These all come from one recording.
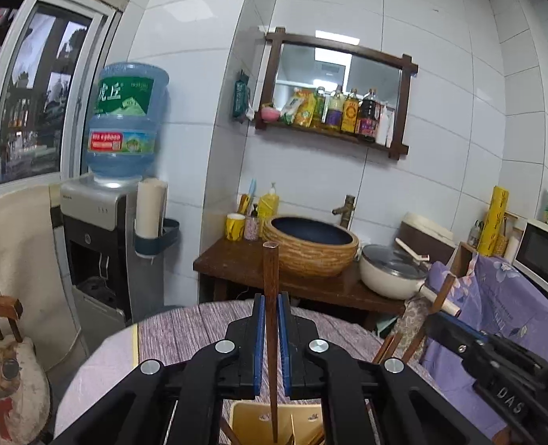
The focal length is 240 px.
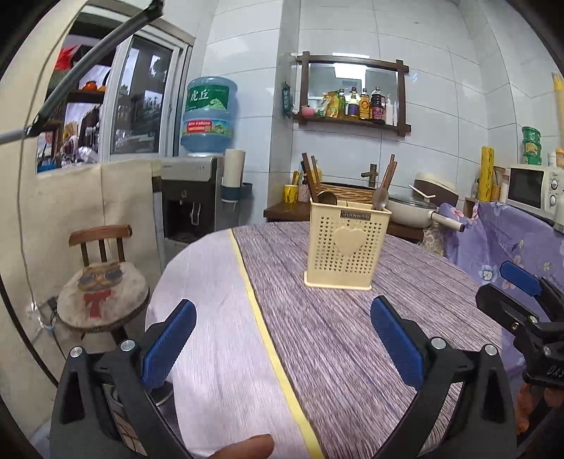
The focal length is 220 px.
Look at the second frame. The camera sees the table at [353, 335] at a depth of 0.266 meters.
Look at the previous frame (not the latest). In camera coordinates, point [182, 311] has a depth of 0.543 meters.
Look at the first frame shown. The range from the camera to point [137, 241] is 0.664 meters.
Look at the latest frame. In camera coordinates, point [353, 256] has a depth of 0.368 meters.
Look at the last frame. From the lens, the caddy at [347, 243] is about 0.358 meters away.
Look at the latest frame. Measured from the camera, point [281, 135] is 1.144 meters away.
